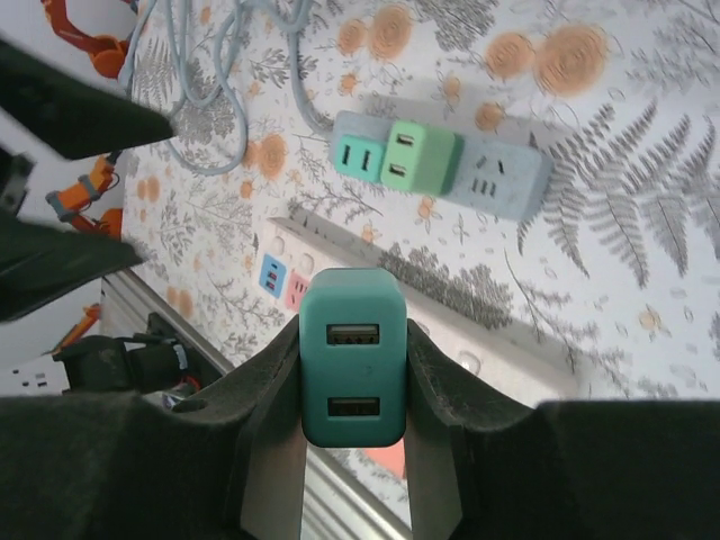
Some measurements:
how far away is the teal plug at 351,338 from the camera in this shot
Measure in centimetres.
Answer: In camera coordinates, the teal plug at 351,338 has a depth of 10.6 cm.
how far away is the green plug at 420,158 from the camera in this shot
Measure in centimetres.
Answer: In camera coordinates, the green plug at 420,158 has a depth of 25.6 cm.
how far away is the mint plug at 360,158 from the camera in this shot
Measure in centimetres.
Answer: In camera coordinates, the mint plug at 360,158 has a depth of 28.4 cm.
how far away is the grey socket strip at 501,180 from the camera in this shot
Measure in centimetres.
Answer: In camera coordinates, the grey socket strip at 501,180 has a depth of 27.0 cm.
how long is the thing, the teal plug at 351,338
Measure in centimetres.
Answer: The estimate for the length of the teal plug at 351,338 is 4.4 cm.
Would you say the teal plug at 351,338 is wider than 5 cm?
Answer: No.
